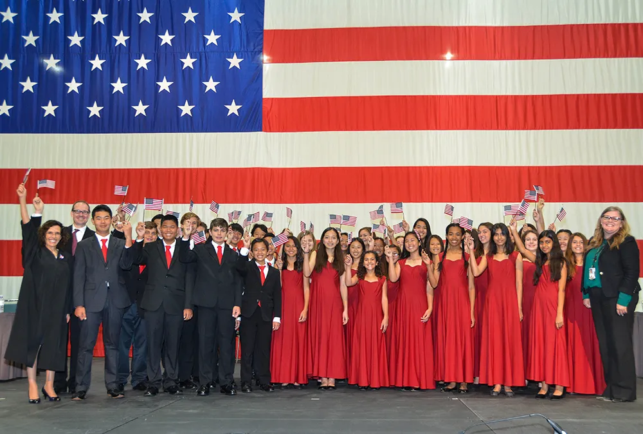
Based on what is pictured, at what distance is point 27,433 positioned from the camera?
13.4 ft

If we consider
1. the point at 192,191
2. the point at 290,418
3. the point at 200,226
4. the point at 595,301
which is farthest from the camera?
the point at 192,191

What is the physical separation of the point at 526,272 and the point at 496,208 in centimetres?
268

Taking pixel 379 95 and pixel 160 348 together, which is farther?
pixel 379 95

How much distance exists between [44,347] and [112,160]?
4617mm

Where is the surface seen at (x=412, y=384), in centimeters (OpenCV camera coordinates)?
(93, 170, 606)

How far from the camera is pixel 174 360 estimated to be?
228 inches

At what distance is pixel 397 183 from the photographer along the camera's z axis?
29.7 feet

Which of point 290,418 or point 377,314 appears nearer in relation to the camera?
point 290,418

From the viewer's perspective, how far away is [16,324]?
529 centimetres

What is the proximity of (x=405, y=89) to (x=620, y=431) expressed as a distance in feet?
20.3

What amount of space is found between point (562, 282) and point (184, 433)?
383 centimetres

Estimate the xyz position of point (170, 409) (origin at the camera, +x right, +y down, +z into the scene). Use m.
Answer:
(-1.25, 1.59, 4.91)

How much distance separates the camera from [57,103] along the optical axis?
31.3 ft

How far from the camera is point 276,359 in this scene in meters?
6.33

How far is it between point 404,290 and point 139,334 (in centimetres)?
283

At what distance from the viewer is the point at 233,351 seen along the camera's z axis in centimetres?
591

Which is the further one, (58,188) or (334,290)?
(58,188)

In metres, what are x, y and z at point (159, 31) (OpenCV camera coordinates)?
(-2.63, -2.99, 9.62)

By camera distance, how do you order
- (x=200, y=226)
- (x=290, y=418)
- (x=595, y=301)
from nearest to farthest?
(x=290, y=418)
(x=595, y=301)
(x=200, y=226)

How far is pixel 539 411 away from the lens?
493 centimetres

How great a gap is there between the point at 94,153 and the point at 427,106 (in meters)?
5.27

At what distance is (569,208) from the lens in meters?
8.84
